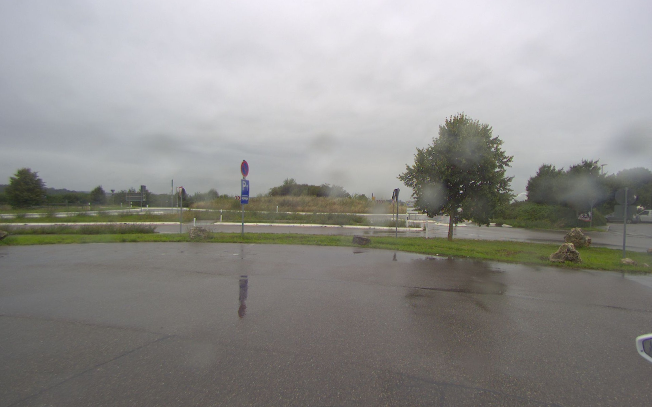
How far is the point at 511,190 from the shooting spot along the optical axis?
50.7ft

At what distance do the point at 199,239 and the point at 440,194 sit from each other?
35.0 feet

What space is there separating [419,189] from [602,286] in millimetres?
10347

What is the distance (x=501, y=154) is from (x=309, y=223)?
1760cm

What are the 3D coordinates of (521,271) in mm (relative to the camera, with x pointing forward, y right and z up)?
(7672, 4437, -1448)

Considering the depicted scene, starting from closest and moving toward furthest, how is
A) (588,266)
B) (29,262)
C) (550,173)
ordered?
(29,262) < (588,266) < (550,173)

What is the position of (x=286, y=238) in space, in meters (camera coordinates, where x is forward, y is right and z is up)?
(12.23, -1.54, -1.13)

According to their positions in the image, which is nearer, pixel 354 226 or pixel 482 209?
pixel 482 209

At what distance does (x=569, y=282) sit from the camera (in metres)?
6.55

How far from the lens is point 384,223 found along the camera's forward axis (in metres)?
28.9

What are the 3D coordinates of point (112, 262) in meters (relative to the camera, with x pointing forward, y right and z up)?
(7.23, -4.66, -1.17)

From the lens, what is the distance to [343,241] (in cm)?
1167

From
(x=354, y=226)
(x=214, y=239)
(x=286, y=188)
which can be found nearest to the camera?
(x=214, y=239)

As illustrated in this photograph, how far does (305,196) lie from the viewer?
5928cm

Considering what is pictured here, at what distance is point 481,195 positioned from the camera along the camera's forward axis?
14.4 metres

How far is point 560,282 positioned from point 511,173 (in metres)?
9.23

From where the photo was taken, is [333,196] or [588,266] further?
[333,196]

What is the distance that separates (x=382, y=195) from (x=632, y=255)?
132 ft

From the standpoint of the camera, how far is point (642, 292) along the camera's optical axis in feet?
19.9

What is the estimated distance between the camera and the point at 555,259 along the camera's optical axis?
919 cm

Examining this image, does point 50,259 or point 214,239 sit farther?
point 214,239

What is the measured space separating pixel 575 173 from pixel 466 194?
83.4ft

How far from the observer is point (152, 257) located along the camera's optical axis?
26.2ft
